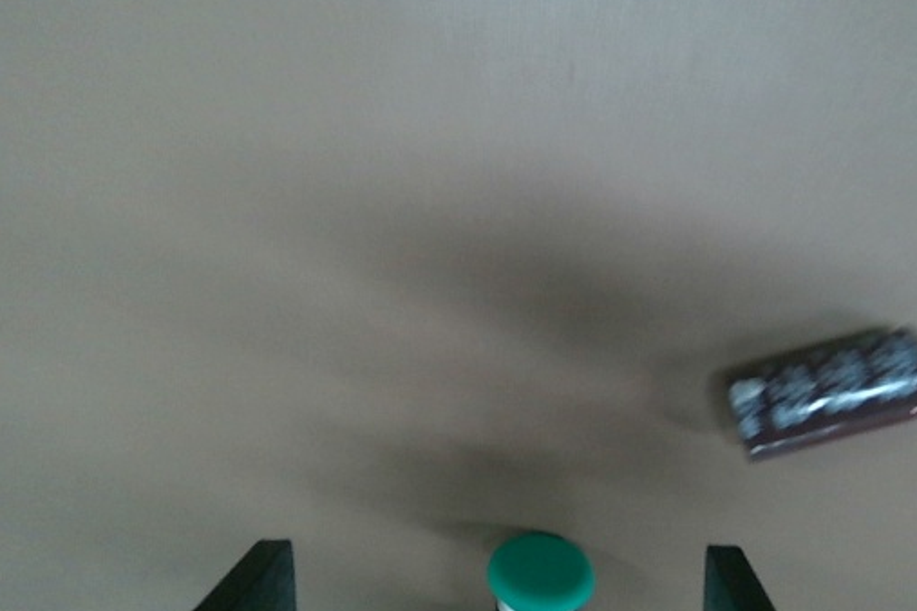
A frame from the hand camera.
Checking: how far is the button at [538, 586] from my camera right now? (Unit: cm) Leave out the unit.
24.1
Aligning with the button at [538, 586]. Lateral correction? Vertical correction? (Unit: cm)
0.7 right, 4.5 down
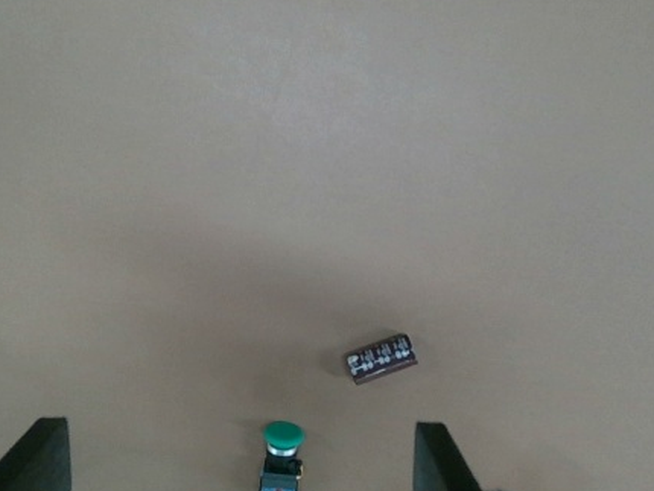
Checking: how far is the button at [279, 470] from my camera right now? (Unit: cm) Leave out the unit.
55.6
Aligning with the button at [279, 470]. Lateral correction? Vertical correction? (Unit: cm)
0.7 right, 22.0 down
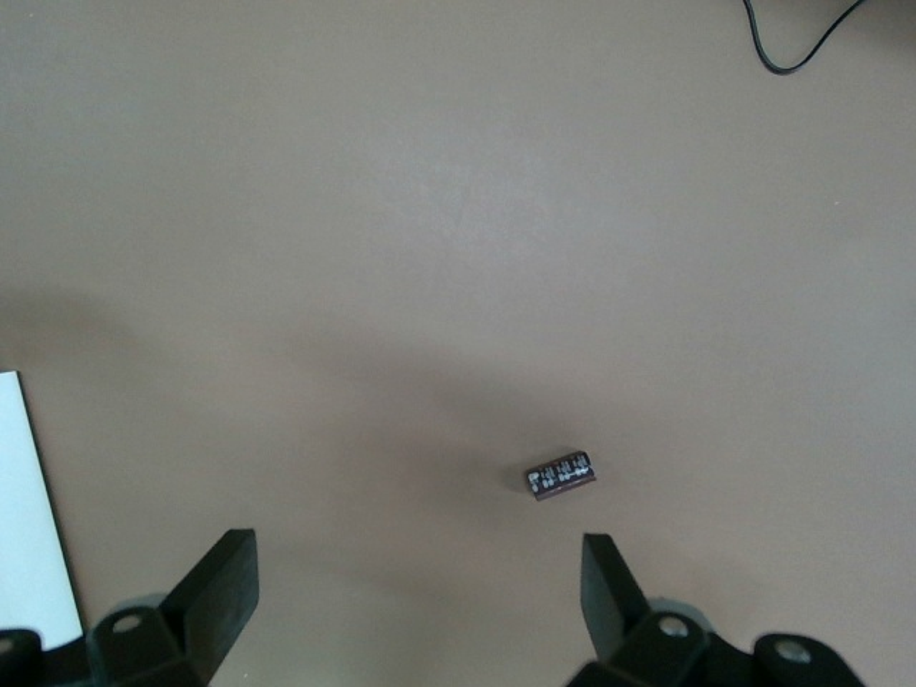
Checking: how far is the dark maroon cylinder from my camera right now? (Unit: cm) Leave out the unit.
52.6
